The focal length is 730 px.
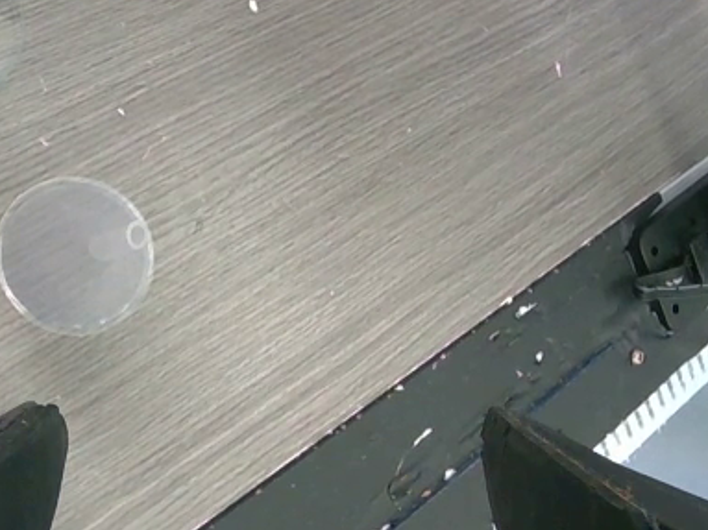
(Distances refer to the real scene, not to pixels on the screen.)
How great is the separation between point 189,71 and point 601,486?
10.53 inches

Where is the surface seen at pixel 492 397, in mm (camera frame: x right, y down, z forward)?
(75, 73, 397)

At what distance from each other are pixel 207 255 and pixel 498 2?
21.5 centimetres

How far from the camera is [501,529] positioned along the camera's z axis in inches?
5.31

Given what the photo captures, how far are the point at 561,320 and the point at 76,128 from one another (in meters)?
0.280

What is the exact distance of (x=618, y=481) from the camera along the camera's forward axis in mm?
100

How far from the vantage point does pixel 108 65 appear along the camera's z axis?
0.298m

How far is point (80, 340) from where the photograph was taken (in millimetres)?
286

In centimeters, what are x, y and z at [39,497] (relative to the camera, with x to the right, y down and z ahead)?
(-5.7, 4.2, 12.5)

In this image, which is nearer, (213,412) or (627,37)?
(213,412)

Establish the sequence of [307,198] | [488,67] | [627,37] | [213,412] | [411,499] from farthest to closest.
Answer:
[627,37] → [488,67] → [411,499] → [307,198] → [213,412]

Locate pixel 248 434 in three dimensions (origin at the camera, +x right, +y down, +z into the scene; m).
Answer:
(-0.048, 0.077, 0.323)

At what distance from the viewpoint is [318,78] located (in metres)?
0.350

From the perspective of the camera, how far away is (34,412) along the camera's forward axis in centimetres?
12.6

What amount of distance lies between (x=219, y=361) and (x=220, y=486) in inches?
2.23

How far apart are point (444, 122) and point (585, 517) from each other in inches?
12.09

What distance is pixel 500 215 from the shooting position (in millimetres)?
404

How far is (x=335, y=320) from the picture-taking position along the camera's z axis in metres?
0.348

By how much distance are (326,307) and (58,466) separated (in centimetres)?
21.5

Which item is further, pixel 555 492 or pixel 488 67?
pixel 488 67

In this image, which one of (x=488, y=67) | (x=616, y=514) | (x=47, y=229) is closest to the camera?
(x=616, y=514)

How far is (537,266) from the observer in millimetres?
417

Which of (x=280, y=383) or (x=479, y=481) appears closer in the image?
(x=280, y=383)
